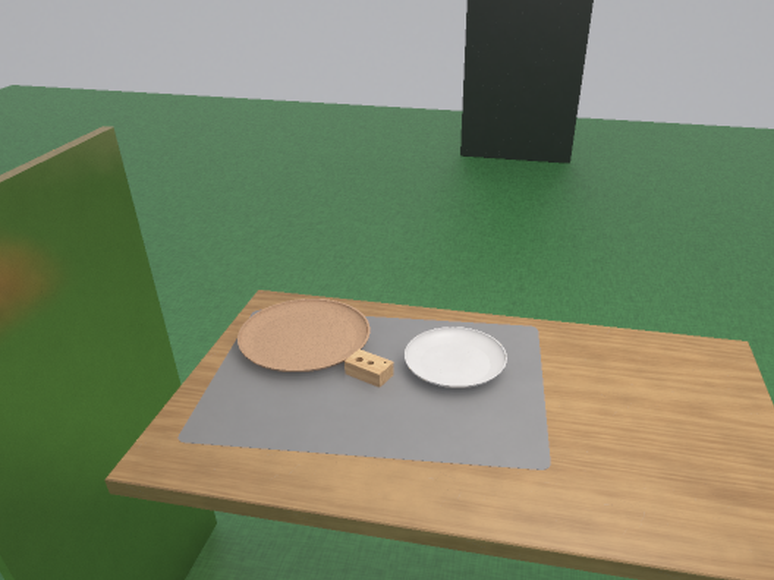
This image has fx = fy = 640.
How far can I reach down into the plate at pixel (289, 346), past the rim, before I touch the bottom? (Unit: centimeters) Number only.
1.3
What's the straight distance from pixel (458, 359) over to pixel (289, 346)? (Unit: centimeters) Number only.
28.4
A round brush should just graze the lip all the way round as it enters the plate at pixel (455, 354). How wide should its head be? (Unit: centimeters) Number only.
16.1
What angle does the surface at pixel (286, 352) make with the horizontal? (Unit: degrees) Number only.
0
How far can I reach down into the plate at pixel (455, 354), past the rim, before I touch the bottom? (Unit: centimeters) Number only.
1.6
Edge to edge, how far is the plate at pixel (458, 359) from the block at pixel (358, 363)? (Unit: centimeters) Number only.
2.1
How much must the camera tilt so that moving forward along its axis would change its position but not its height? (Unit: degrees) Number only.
29
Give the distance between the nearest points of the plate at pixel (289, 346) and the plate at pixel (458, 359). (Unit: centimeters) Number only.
6.9
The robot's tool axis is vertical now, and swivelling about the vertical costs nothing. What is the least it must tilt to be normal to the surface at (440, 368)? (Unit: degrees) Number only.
0
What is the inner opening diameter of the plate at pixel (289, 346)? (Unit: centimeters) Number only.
21.5
